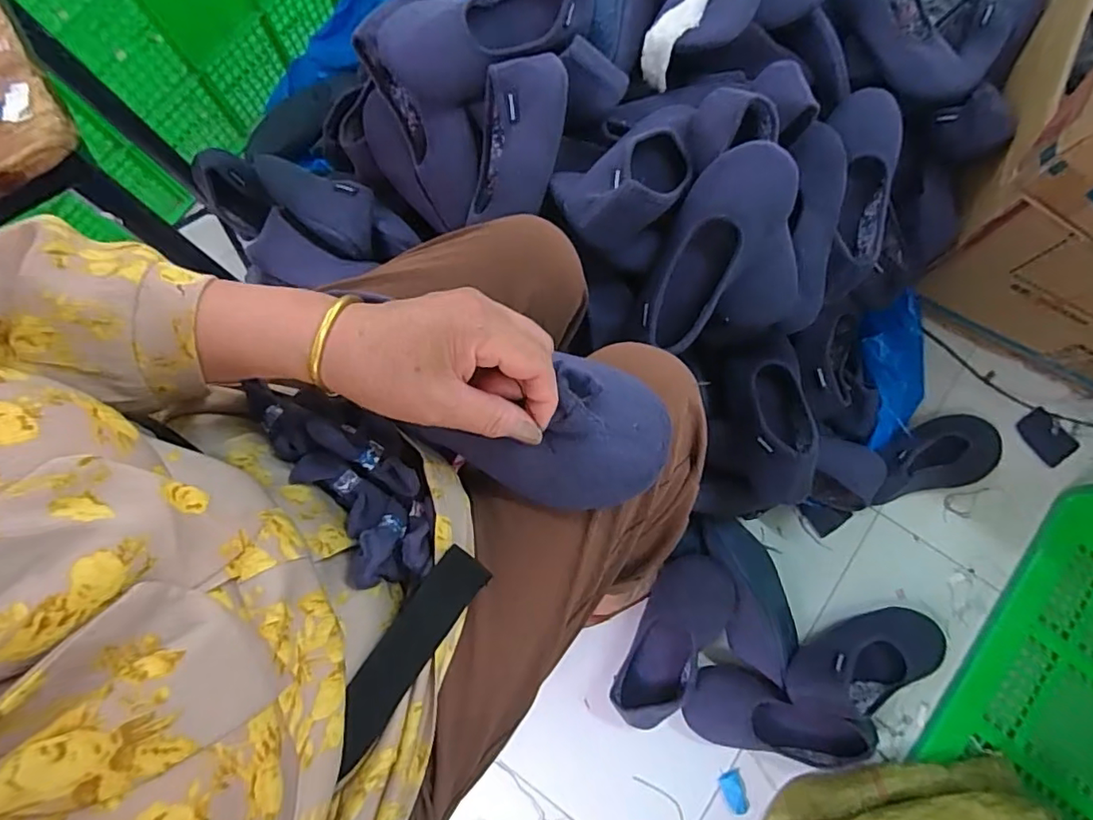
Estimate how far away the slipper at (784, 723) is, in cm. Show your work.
Opposite edges: (690, 691), (870, 756)
True size parallel to the image plane ≈ 25.5 cm
Apparent size = √((870 − 690)² + (756 − 691)²) = 191 px
Focal length ≈ 560 px
Depth = focal length × true size / apparent size = 560 × 25.5 / 191 = 74.8 cm
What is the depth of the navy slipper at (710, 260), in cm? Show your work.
Opposite edges: (768, 140), (676, 354)
True size parallel to the image plane ≈ 24.3 cm
Apparent size = √((768 − 676)² + (354 − 140)²) = 233 px
Depth = focal length × true size / apparent size = 560 × 24.3 / 233 = 58.4 cm
